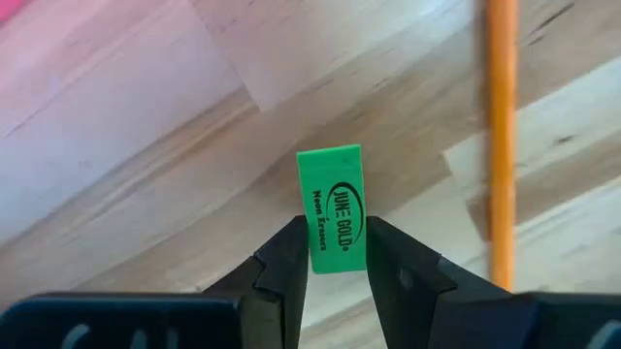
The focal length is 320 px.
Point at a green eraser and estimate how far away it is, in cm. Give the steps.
Position in the image: (335, 207)
Edges: (328, 149), (339, 272)
Span in the image = sqrt((339 - 328)^2 + (272 - 149)^2) = 123 px
True span ≈ 4.0 cm
Depth = focal length * true span / span in the image = 320 * 4.0 / 123 = 10.4 cm
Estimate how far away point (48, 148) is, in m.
0.11
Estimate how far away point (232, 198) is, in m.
0.12
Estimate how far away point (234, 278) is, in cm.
6.4
